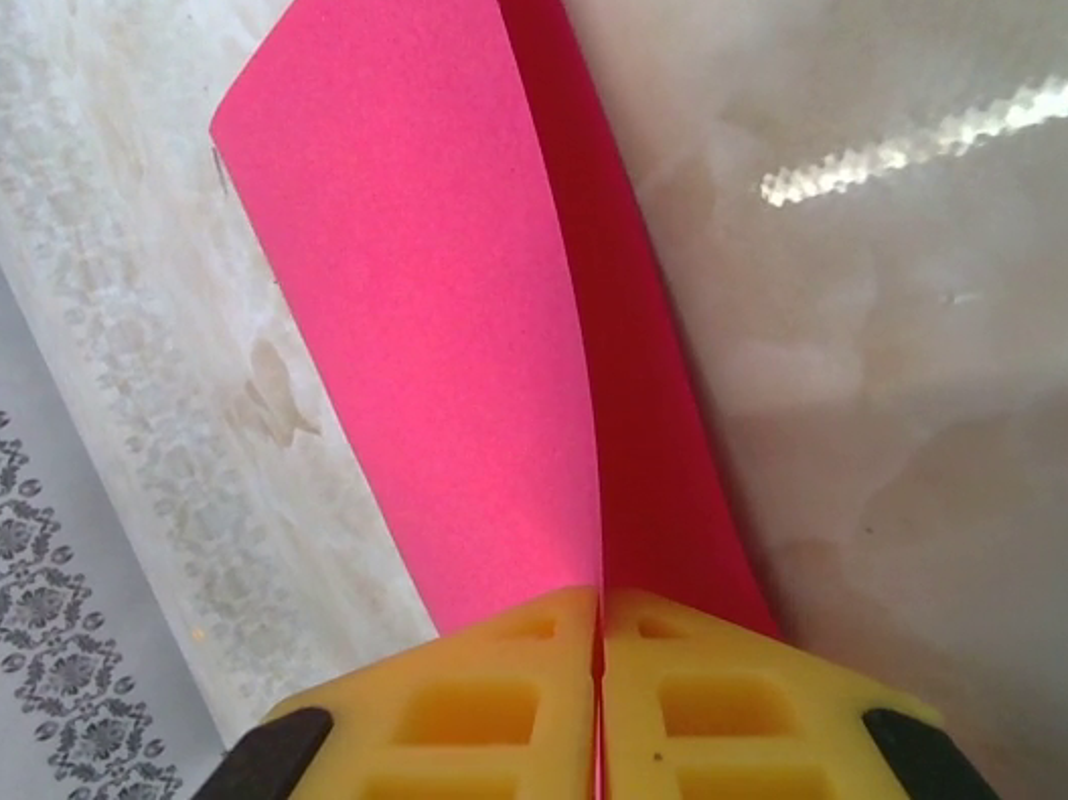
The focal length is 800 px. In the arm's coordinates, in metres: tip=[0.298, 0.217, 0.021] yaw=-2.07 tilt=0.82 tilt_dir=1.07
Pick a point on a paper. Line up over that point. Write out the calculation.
Paper: at (375, 130)
Going straight down, the gripper lands at: (671, 573)
Gap right in the image ≈ -0.046 m
Gap up in the image ≈ 0.050 m
Image right, in the arm's axes = (cos(yaw), sin(yaw)) = (cos(-2.07), sin(-2.07)) = (-0.479, -0.878)
Image up, in the arm's axes = (-sin(yaw), cos(yaw)) = (0.878, -0.479)
Move = gap right × image right + gap up × image up = -0.046 × (-0.479, -0.878) + 0.050 × (0.878, -0.479) = (0.066, 0.016) m
Goal = tip + move = (0.298, 0.217) + (0.066, 0.016) = (0.364, 0.233) m
Length of the move = √(0.066² + 0.016²) = 0.068 m
Lined up already (within 0.02 m)? 0.068 ≥ 0.02, so no
